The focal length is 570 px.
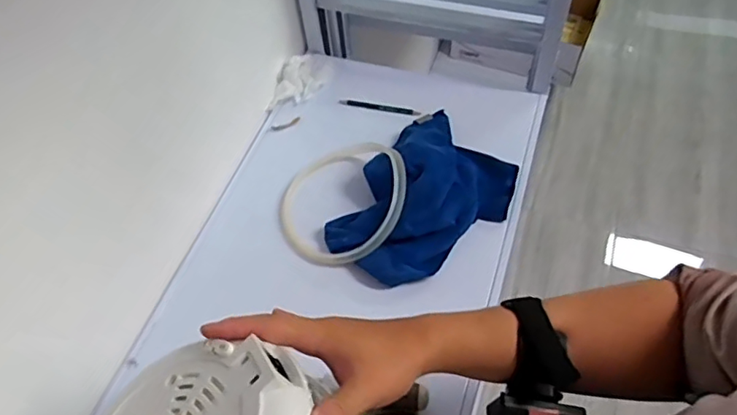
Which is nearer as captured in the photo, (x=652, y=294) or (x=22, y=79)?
(x=652, y=294)

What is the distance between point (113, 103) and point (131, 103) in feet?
0.074

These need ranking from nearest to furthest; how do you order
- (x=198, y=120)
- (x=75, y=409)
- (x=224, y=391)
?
(x=224, y=391) → (x=75, y=409) → (x=198, y=120)

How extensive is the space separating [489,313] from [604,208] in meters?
1.679

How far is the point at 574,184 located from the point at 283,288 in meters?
1.395

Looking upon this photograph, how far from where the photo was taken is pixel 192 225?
823mm

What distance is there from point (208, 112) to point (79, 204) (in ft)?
0.691

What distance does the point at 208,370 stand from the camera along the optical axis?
1.368ft

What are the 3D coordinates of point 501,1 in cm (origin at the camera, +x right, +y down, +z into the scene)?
(20.2, -31.1, 86.7)

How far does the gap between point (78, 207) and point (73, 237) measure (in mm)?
40

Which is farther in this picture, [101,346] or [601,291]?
[101,346]

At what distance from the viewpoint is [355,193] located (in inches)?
31.50

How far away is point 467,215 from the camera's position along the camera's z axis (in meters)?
0.749

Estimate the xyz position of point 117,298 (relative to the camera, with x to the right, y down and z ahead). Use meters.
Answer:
(-0.339, 0.123, 0.773)

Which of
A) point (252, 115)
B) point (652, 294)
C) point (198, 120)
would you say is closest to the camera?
point (652, 294)

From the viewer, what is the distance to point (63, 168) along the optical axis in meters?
0.749

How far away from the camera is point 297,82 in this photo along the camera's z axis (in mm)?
934

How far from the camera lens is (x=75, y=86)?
73.8 cm

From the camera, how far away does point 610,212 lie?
194.8 cm

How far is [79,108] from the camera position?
74.5cm

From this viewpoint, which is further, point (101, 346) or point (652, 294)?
point (101, 346)

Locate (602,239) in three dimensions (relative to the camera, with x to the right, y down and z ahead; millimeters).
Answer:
(823, 112, 2015)

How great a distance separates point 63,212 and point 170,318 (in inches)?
7.91
